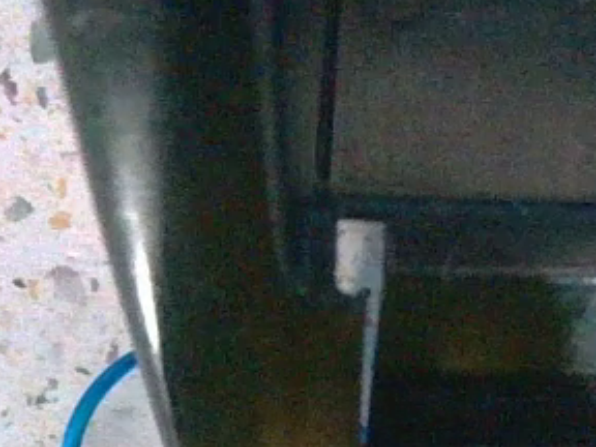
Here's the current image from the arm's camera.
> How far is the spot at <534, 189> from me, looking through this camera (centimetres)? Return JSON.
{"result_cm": 9.1}
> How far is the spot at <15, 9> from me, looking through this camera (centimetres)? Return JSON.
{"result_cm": 9.9}
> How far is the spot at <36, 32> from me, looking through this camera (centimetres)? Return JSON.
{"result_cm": 9.9}
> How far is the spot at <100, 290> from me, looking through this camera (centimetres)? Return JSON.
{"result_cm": 9.5}
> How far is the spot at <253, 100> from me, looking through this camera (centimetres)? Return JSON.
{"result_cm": 3.8}
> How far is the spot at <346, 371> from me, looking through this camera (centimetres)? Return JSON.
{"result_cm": 5.3}
